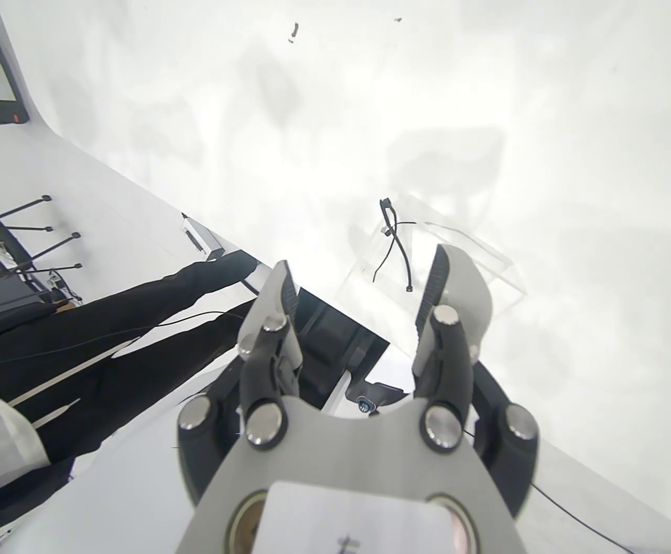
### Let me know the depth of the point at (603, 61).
The camera is 11 cm from the point at (603, 61).

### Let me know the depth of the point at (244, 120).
The camera is 21 cm from the point at (244, 120).

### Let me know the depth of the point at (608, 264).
The camera is 14 cm from the point at (608, 264).

